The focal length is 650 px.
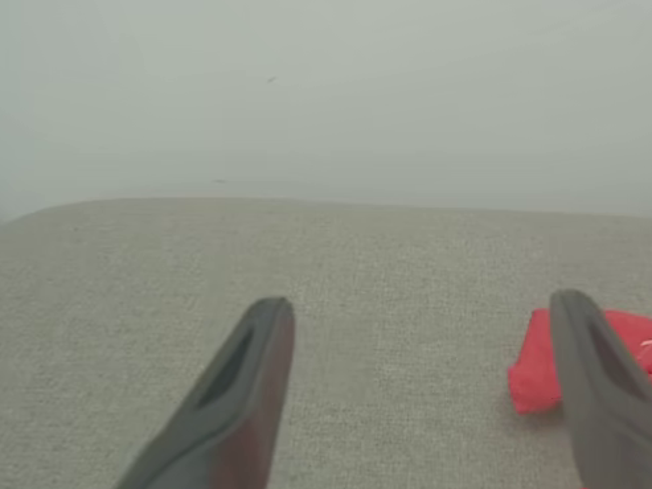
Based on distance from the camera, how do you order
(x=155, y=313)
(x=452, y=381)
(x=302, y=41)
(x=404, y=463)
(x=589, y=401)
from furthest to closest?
(x=302, y=41) > (x=155, y=313) > (x=452, y=381) > (x=404, y=463) > (x=589, y=401)

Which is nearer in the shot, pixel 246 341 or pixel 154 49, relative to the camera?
pixel 246 341

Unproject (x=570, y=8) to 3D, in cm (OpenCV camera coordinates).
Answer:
(21.3, -20.9, 54.8)

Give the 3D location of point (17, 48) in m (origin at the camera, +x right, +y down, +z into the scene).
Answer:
(-0.286, -0.185, 0.678)

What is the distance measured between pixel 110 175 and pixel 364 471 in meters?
0.539

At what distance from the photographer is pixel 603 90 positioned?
57.5 centimetres

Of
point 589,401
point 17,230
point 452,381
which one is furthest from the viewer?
point 17,230

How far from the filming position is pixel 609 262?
0.403 meters

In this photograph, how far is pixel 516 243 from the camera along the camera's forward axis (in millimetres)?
433

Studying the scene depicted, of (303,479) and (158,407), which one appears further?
(158,407)

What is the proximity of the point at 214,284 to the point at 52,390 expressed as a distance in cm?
10.6

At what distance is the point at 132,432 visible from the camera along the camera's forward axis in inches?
12.43

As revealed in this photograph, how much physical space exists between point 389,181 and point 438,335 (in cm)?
33.8

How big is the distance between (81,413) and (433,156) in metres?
0.419

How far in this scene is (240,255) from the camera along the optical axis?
1.459ft

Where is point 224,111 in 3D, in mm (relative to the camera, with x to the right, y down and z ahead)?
(-96, -129, 668)

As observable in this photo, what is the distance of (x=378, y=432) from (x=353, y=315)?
0.090 meters

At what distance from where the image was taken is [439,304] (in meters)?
0.375

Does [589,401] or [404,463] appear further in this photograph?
[404,463]

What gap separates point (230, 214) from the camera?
50.2cm

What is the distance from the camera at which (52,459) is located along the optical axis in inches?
12.20

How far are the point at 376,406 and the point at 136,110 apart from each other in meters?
0.476

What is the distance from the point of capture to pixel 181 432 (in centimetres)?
8.1
